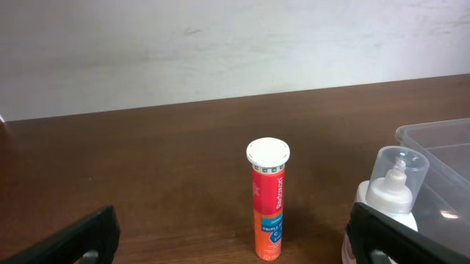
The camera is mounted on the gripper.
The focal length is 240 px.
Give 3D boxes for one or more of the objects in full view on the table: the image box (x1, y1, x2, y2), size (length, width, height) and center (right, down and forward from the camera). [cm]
1. red orange tablet tube: [247, 138, 290, 261], [3.1, 2.8, 13.9], [3.2, 7.4, 22.2] cm

